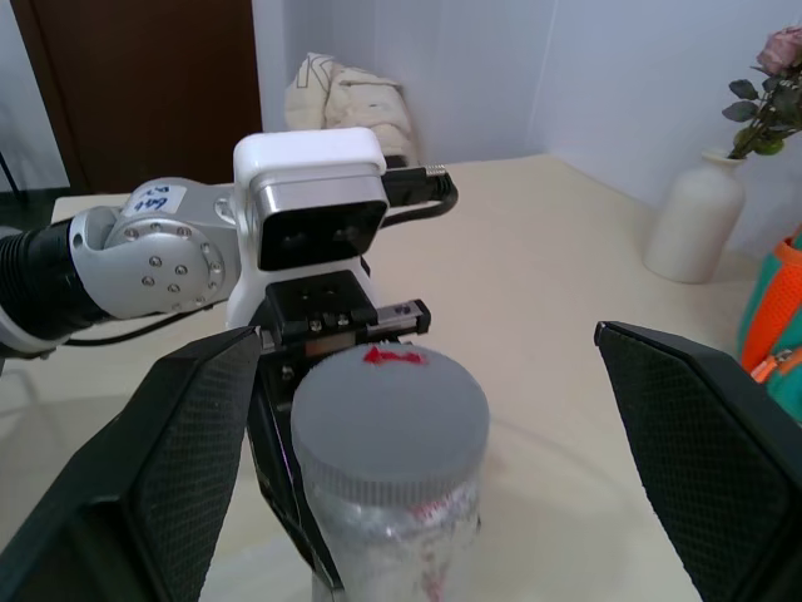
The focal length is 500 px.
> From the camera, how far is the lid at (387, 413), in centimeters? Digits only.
11.6
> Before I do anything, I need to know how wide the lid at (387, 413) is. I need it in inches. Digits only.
1.8
